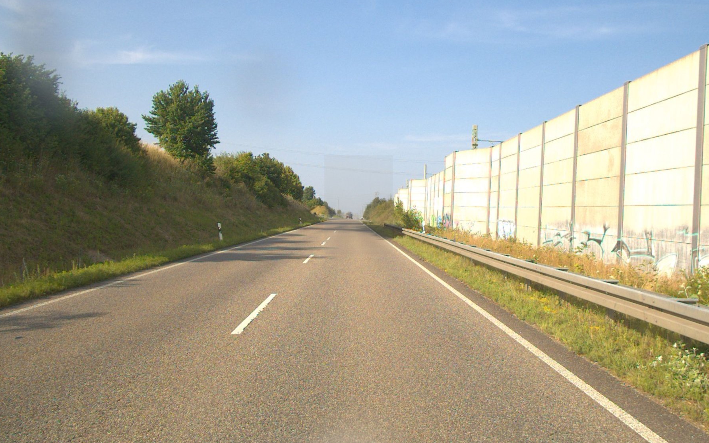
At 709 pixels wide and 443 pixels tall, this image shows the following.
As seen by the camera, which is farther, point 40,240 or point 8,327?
point 40,240

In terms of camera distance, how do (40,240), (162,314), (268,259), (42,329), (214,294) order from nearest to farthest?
1. (42,329)
2. (162,314)
3. (214,294)
4. (40,240)
5. (268,259)

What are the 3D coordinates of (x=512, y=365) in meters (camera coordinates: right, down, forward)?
(1.68, 1.45, 6.77)

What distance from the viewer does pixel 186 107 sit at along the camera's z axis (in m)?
57.2

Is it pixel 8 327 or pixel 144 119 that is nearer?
pixel 8 327

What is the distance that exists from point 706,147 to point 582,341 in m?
11.9

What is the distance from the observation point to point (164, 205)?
37516 millimetres

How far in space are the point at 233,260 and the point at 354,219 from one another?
17147 millimetres

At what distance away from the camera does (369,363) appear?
6.79 m

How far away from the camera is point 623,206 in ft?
71.3

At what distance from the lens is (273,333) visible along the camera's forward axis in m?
8.47

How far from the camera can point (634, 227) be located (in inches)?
820

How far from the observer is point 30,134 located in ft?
83.2

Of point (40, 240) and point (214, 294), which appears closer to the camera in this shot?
point (214, 294)

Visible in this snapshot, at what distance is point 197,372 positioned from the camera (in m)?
6.34

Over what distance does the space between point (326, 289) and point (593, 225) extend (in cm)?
1464

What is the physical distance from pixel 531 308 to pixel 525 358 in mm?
3178

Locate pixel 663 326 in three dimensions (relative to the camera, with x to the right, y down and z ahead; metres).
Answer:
(3.18, 1.03, 6.53)

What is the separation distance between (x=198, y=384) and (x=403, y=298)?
21.9 feet

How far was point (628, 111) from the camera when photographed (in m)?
21.6

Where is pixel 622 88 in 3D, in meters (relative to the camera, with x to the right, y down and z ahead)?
(9.39, -4.42, 22.16)

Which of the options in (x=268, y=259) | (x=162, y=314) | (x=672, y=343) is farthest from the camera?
(x=268, y=259)

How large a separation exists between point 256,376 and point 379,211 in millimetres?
31998
